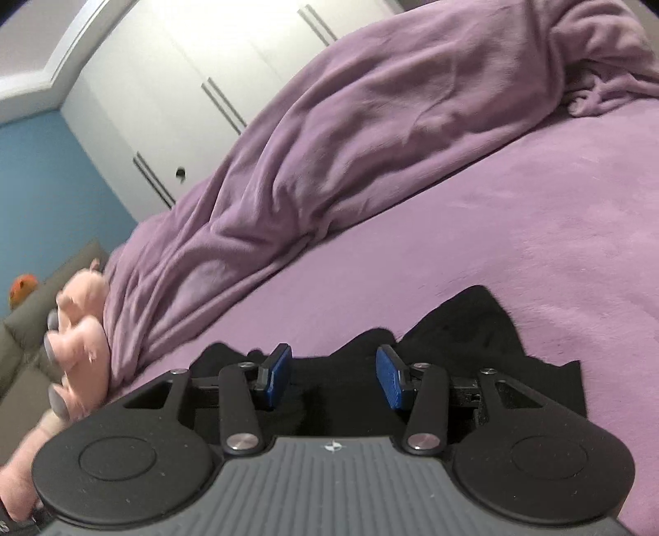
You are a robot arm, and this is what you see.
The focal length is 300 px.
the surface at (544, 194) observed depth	20 centimetres
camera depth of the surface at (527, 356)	11 centimetres
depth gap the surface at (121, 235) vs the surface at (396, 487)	203 centimetres
